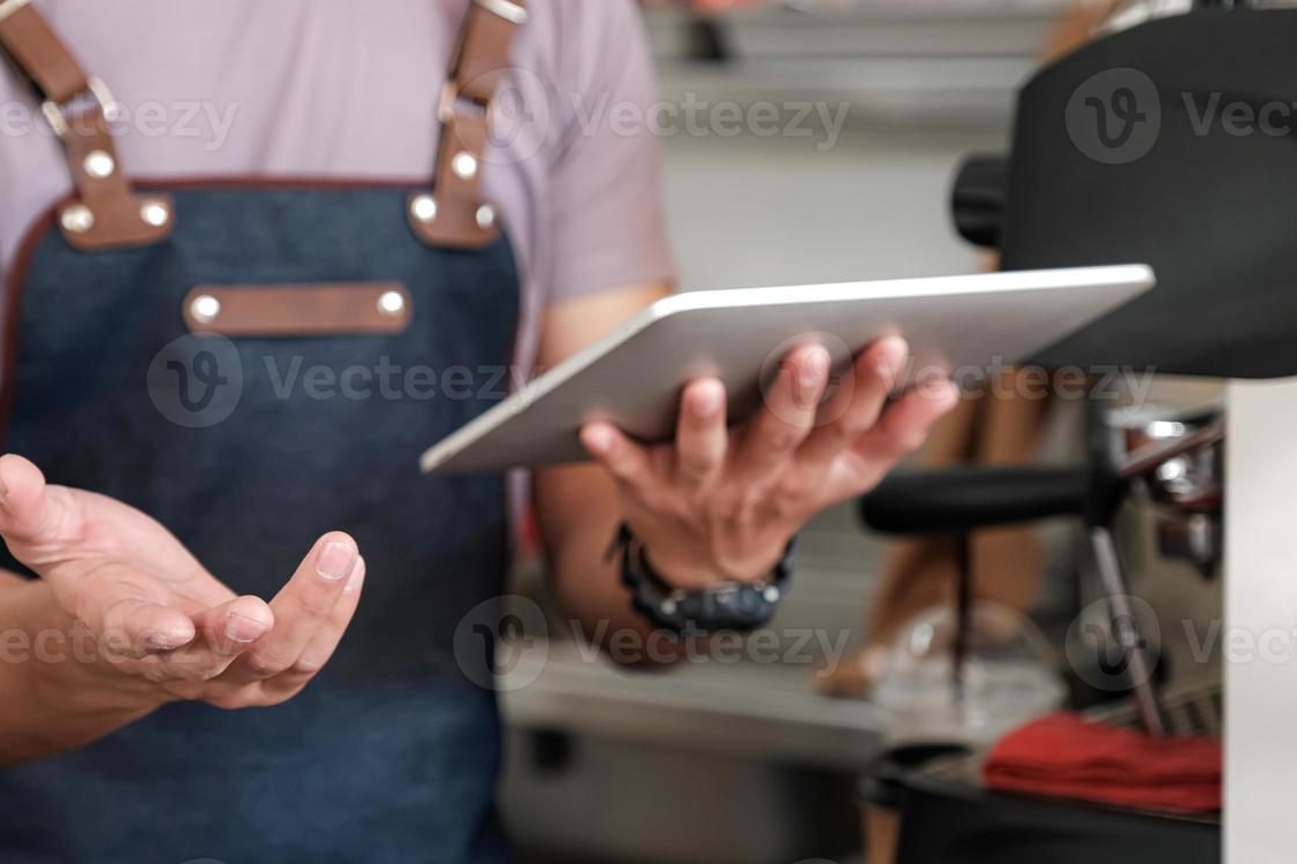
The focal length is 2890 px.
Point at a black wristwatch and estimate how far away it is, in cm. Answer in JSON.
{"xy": [702, 600], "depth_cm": 121.0}
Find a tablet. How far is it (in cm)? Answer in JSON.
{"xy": [763, 341], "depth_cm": 103.0}
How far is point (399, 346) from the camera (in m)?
1.280
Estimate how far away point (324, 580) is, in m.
0.926
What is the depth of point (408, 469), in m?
1.296
